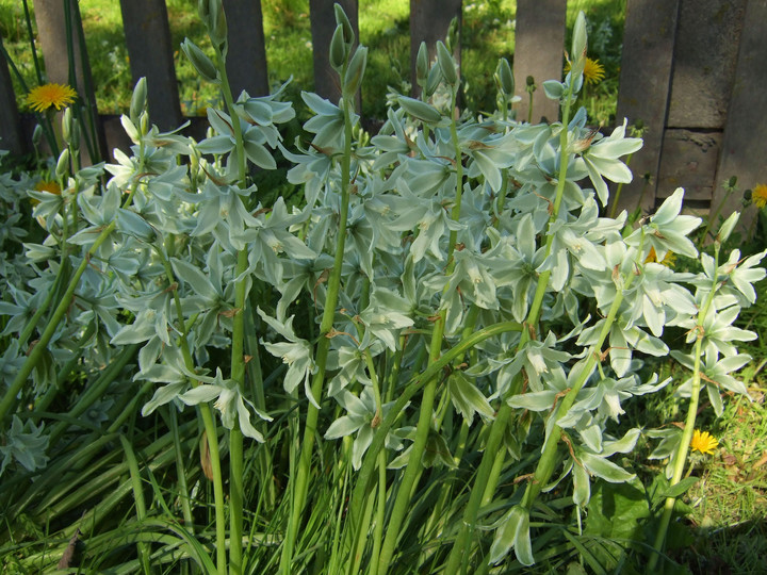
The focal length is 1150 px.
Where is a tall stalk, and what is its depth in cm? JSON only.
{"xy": [505, 409], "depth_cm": 59.5}
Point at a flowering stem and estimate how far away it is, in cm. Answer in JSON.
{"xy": [234, 335], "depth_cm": 59.6}
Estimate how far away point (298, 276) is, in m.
0.61
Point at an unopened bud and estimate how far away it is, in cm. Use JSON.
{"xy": [355, 72], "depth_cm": 54.2}
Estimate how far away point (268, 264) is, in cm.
57.9
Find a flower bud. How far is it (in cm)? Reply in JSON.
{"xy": [578, 46], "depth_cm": 54.5}
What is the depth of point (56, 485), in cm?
73.2
